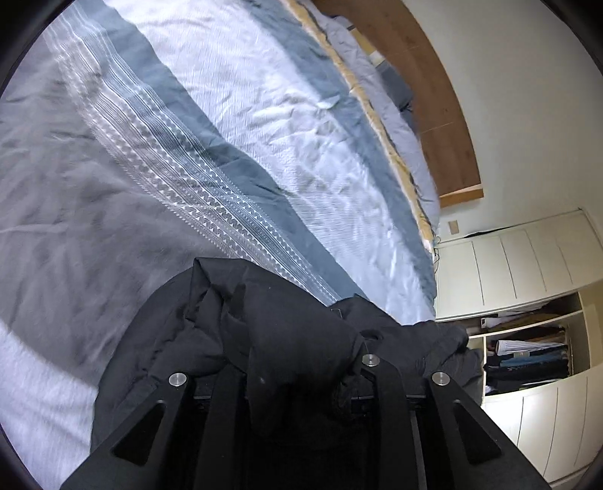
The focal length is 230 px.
[INFO] depth diff the surface at [202, 188] - the surface at [337, 441]: 10.3 centimeters
[INFO] depth diff the surface at [254, 76] - the surface at [372, 364]: 17.1 centimeters
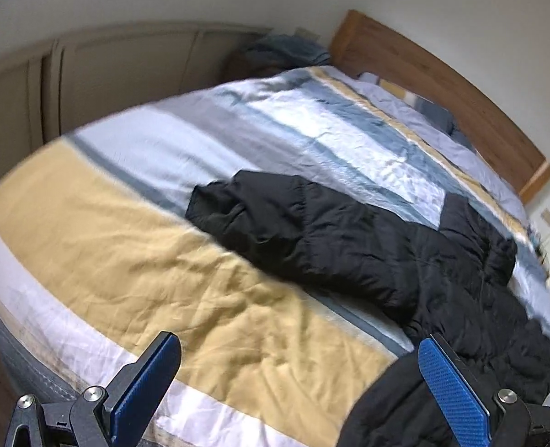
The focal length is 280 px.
[INFO] depth diff the surface at [366, 314] - the surface at [408, 413]: 13.5 centimeters
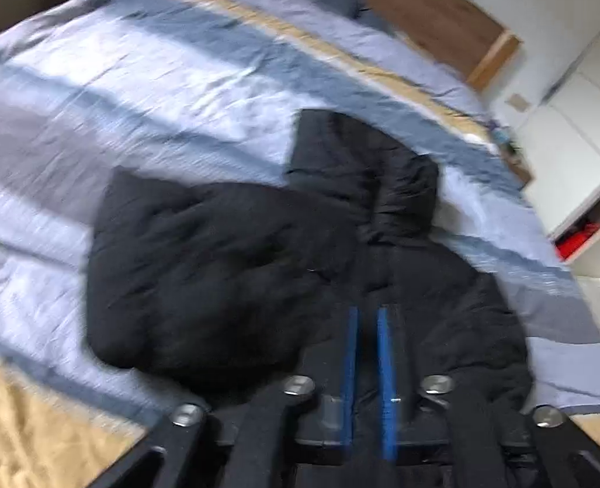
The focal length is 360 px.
[INFO] depth diff the surface at [462, 139] - the surface at [207, 364]: 94.6 centimeters
